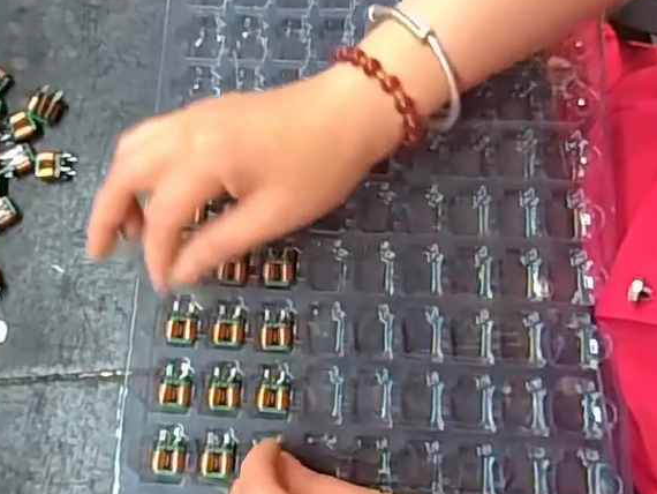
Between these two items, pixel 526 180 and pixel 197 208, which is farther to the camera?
pixel 526 180

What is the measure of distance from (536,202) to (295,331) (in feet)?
0.450

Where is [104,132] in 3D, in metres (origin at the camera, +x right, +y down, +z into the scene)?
(-0.126, -0.064, 0.361)

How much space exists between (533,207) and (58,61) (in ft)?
0.901

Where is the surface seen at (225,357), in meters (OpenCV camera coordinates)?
(-0.051, 0.054, 0.328)

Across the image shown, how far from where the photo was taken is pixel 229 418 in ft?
1.054

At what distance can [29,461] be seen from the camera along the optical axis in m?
0.329

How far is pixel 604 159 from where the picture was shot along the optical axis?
0.337 m

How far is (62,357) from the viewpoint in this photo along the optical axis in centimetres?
33.8

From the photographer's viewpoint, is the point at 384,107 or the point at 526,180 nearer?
the point at 384,107

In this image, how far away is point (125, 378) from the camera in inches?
13.30

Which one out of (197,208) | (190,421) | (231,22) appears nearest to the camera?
(197,208)

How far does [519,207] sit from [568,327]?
0.064 m

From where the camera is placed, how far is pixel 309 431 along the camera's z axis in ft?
1.046

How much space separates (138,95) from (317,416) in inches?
7.85

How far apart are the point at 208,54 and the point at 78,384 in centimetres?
19.0

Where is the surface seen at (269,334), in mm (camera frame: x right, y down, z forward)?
(-30, 43, 333)

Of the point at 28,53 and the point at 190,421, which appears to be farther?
the point at 28,53

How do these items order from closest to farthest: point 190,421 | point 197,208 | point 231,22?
point 197,208
point 190,421
point 231,22

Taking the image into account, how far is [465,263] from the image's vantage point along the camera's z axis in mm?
347

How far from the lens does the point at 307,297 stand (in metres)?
0.330

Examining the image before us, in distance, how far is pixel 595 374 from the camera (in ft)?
1.045
